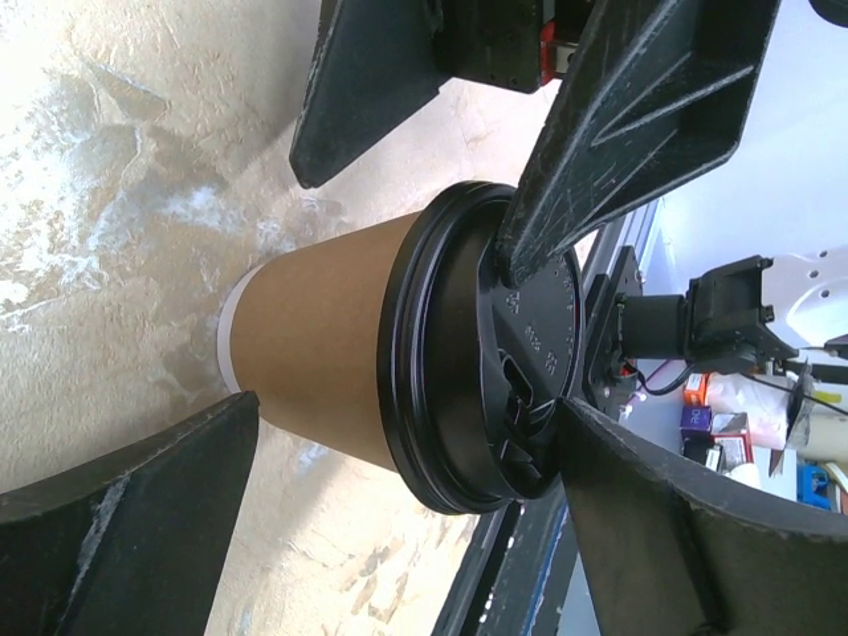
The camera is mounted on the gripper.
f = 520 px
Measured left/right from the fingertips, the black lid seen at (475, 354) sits 0.7 in right.
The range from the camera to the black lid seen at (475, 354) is 4.2 in.
